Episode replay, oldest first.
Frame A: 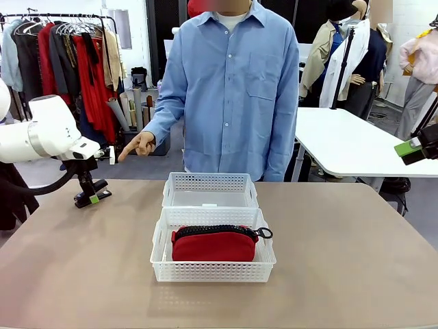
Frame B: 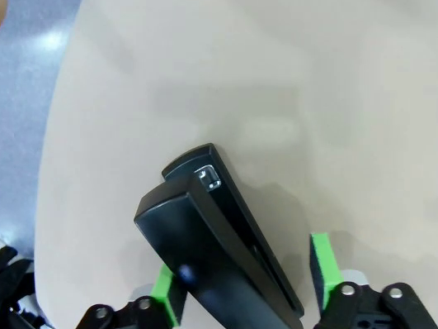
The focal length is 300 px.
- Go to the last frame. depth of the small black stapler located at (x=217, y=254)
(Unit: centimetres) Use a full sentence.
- Relative to the camera, the small black stapler located at (x=217, y=254) sits at a depth of 11.2 cm.
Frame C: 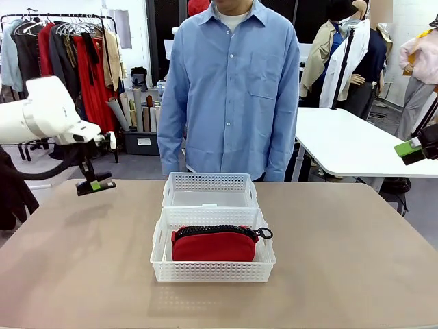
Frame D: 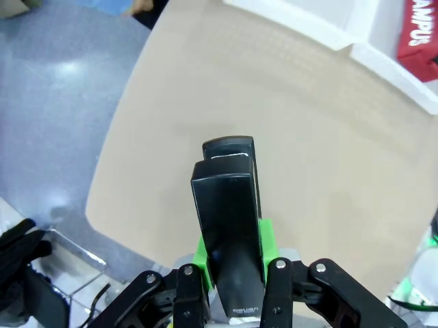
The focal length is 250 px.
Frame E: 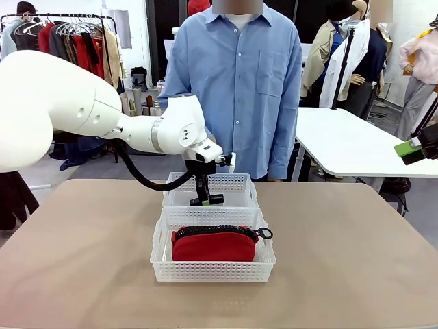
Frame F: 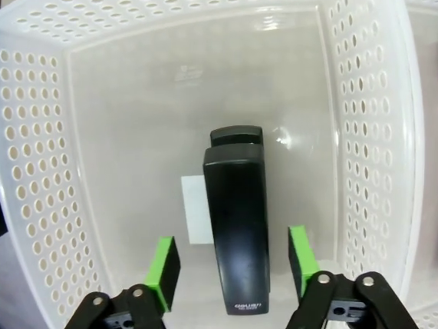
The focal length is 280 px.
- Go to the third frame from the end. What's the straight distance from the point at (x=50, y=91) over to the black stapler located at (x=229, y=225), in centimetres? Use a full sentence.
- Between the point at (x=50, y=91) and the black stapler located at (x=229, y=225), the distance is 170.7 cm.
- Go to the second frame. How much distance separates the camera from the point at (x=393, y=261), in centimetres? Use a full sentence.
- The camera is separated from the point at (x=393, y=261) by 15.6 cm.
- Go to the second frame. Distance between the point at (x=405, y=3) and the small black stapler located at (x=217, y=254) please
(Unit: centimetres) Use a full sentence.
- The distance of the point at (x=405, y=3) from the small black stapler located at (x=217, y=254) is about 16.5 cm.
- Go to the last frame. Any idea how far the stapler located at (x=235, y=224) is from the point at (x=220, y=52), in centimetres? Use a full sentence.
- The vector from the stapler located at (x=235, y=224) to the point at (x=220, y=52) has a length of 10.6 cm.
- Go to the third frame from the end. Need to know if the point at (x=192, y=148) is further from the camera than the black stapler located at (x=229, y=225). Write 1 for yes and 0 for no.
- 1
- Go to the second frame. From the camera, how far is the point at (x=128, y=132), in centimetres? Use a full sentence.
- The range from the camera to the point at (x=128, y=132) is 16.7 cm.
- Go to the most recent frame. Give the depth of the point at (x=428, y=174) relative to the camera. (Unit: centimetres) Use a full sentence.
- The distance from the camera to the point at (x=428, y=174) is 16.8 cm.
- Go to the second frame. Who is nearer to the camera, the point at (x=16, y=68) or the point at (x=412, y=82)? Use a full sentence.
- For the point at (x=16, y=68) versus the point at (x=412, y=82), closer to the camera is the point at (x=412, y=82).
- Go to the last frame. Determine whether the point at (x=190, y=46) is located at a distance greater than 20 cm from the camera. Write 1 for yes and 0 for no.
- 0
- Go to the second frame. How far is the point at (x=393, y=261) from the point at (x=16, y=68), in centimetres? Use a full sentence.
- The point at (x=393, y=261) and the point at (x=16, y=68) are 159.7 cm apart.
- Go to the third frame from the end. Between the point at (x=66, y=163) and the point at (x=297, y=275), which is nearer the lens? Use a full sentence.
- Of the point at (x=297, y=275) and the point at (x=66, y=163), nearest the camera position is the point at (x=297, y=275).
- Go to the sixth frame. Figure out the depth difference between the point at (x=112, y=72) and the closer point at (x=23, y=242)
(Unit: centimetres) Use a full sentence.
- Behind the point at (x=23, y=242), at a greater camera distance, sits the point at (x=112, y=72), by 4.3 cm.
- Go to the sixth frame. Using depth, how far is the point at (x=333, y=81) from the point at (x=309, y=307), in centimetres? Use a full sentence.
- Measured point to point, the point at (x=333, y=81) and the point at (x=309, y=307) are 13.7 cm apart.
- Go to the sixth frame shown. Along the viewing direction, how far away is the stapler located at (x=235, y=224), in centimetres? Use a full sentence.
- Along the camera's viewing axis, the stapler located at (x=235, y=224) is 13.5 cm out.
